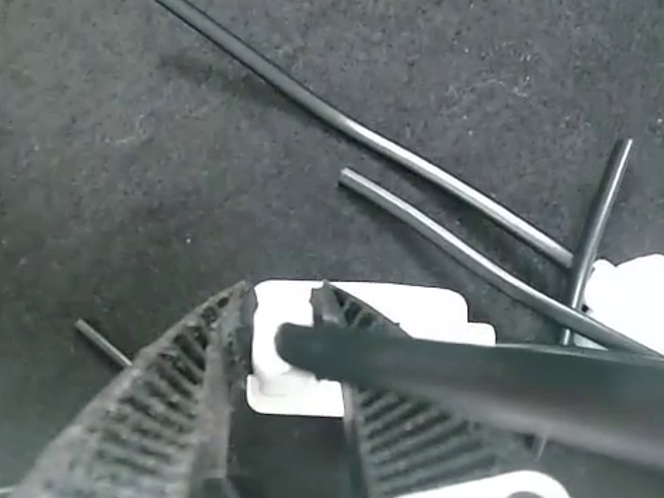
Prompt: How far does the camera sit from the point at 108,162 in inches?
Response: 6.5

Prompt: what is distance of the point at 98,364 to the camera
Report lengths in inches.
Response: 6.2

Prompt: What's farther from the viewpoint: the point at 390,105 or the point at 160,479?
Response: point at 390,105

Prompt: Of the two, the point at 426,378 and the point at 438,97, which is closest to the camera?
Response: point at 426,378

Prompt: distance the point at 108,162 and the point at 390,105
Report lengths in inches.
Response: 3.0

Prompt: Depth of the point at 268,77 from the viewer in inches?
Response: 6.7

